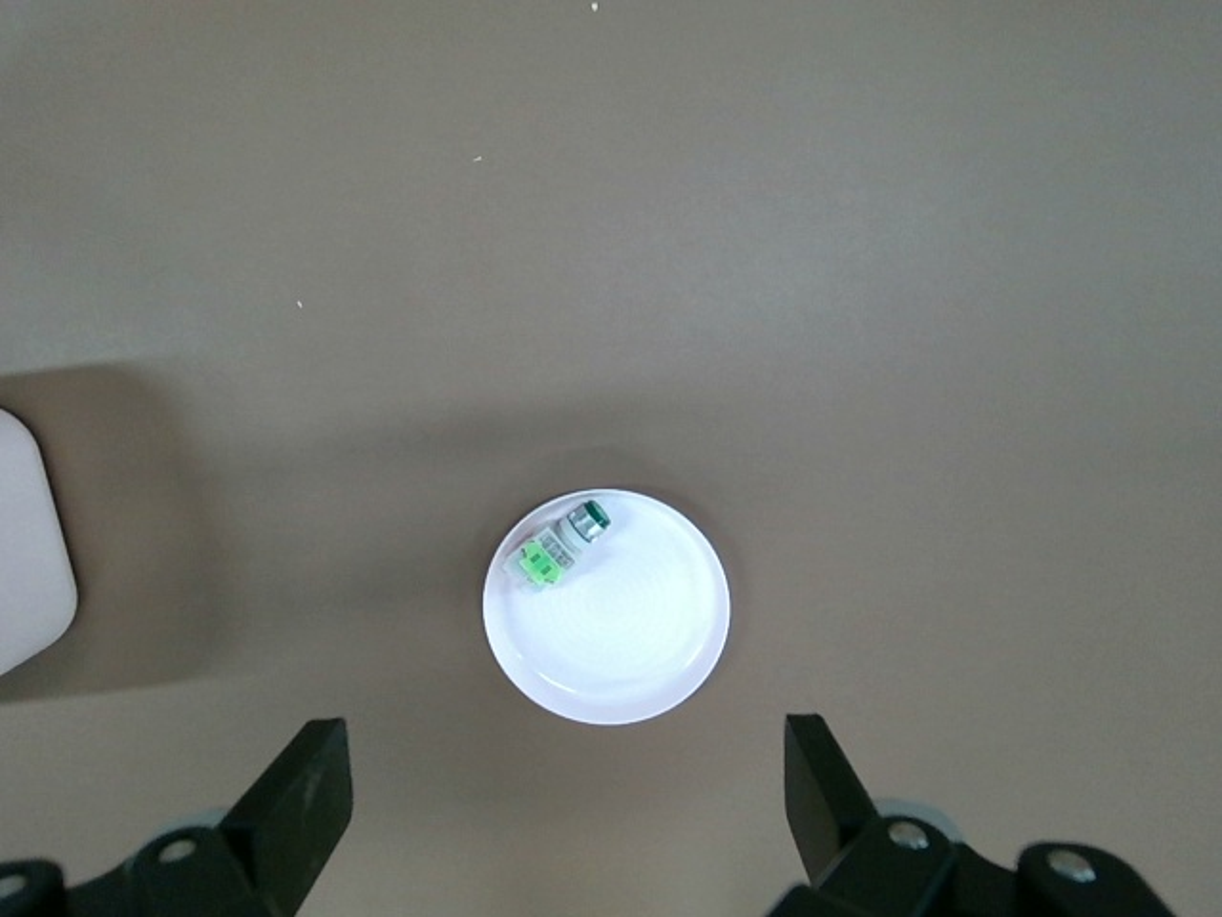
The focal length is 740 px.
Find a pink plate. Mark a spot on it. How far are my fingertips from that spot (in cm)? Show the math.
Where the fingertips would meet: at (566, 730), depth ~ 16.4 cm
Pink plate: at (632, 652), depth ~ 56.8 cm
Ahead = object depth - fingertip depth = 56.8 - 16.4 = 40.4 cm
Right of the fingertips ~ 2.4 cm
Down from the fingertips ~ 8.7 cm
Distance = sqrt(ahead**2 + right**2 + down**2) = sqrt(40.4**2 + 2.4**2 + 8.7**2) = 41.4 cm
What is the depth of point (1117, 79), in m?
0.490
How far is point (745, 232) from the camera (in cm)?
51.7
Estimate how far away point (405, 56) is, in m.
0.507
